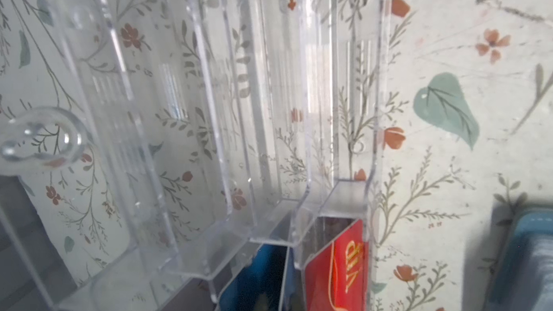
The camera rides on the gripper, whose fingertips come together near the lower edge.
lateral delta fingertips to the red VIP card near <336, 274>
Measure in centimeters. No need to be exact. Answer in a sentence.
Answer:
The side offset from the fingertips to the red VIP card near <336, 274> works out to 3 centimeters to the right.
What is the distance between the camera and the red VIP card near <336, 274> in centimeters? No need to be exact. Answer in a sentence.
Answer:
The red VIP card near <336, 274> has a depth from the camera of 13 centimeters.
